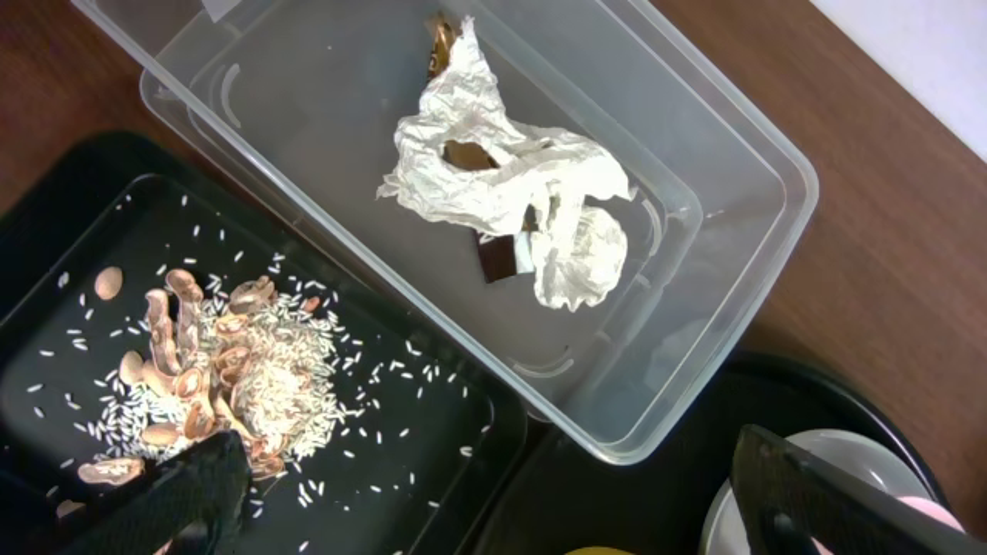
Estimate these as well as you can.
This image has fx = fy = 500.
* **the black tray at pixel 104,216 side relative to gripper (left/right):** left
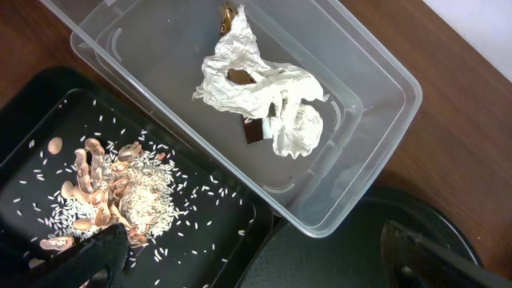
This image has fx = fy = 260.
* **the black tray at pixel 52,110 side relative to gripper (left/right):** left
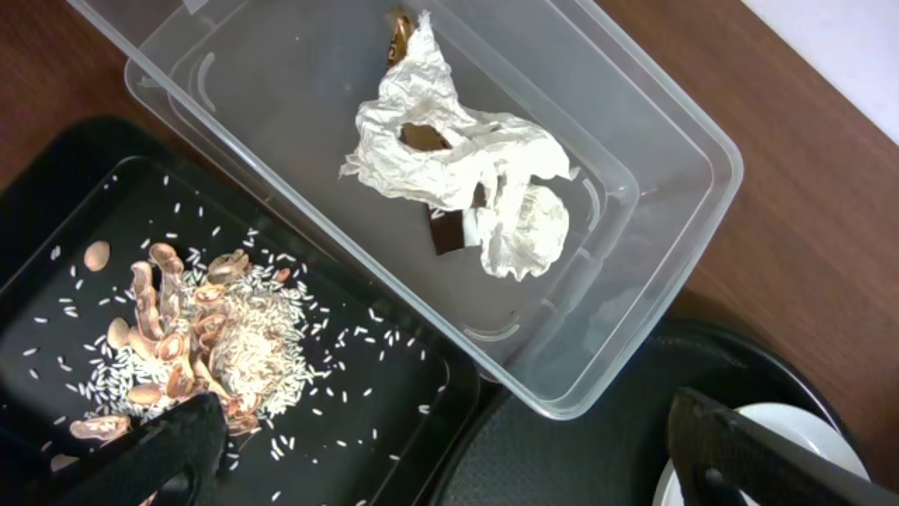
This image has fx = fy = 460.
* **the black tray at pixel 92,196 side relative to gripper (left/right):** left
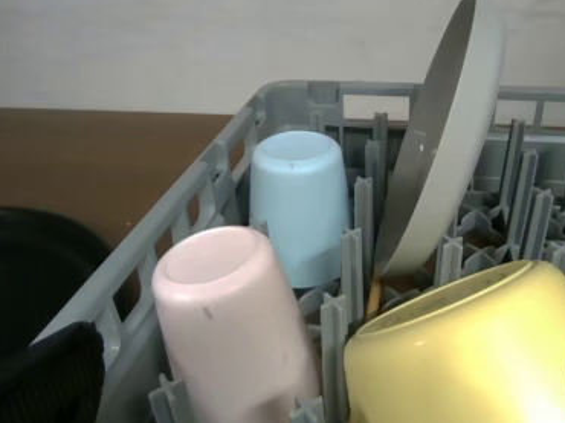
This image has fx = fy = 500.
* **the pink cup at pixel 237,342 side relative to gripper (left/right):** left
